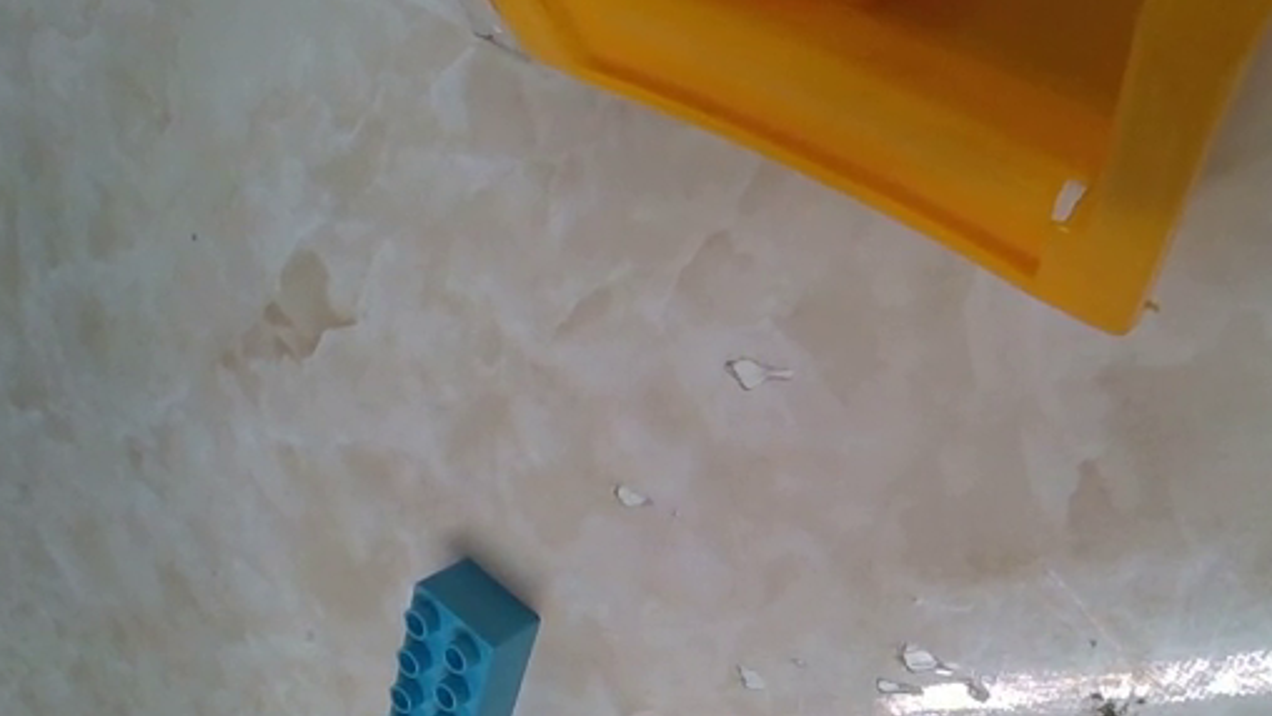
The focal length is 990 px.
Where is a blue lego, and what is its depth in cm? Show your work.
Position in the image: (469, 632)
Edges: (399, 653), (519, 689)
Size in pixels = √((519 − 399)² + (689 − 653)²) = 125 px
Real size ≈ 3.6 cm
Distance from the camera = focal length × real size ÷ size in pixels = 990 × 3.6 ÷ 125 = 28.5 cm
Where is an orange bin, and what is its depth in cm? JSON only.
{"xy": [1002, 56], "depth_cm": 16.3}
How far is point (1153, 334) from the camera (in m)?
0.17
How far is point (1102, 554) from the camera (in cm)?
18.6
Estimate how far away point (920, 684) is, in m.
0.22
